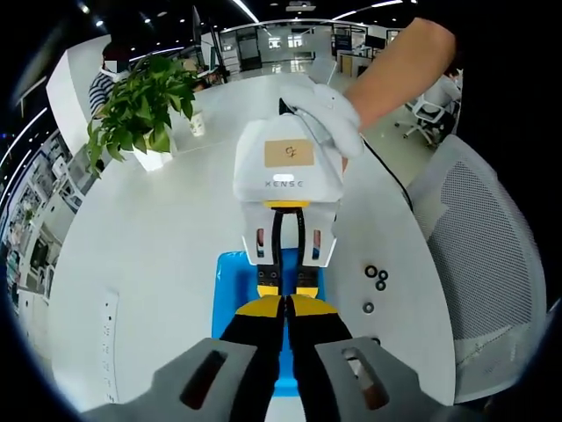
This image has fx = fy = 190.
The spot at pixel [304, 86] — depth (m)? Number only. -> 0.087
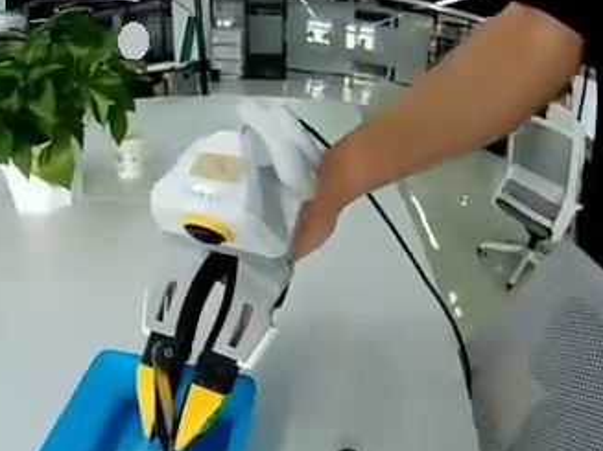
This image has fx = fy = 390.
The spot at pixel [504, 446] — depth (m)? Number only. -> 0.272
